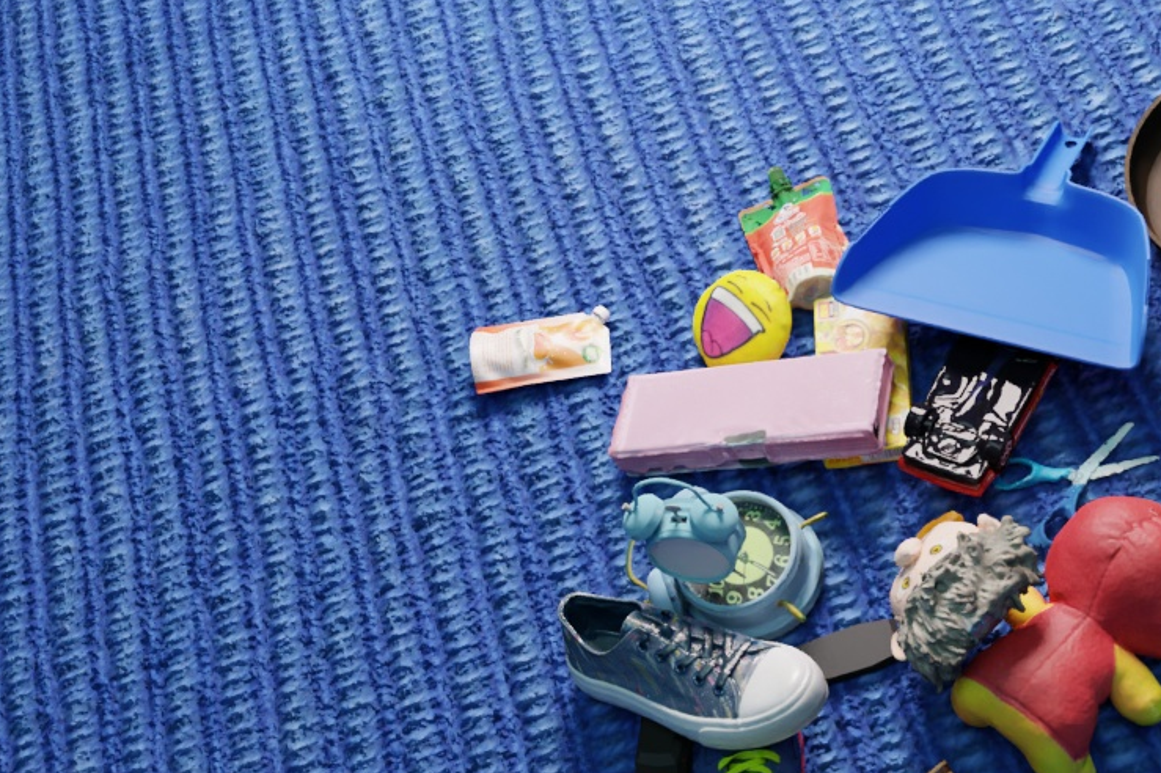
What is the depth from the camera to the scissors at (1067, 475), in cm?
110.8
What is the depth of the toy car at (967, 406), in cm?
113.2
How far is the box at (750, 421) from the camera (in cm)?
117.5
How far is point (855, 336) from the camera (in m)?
1.173
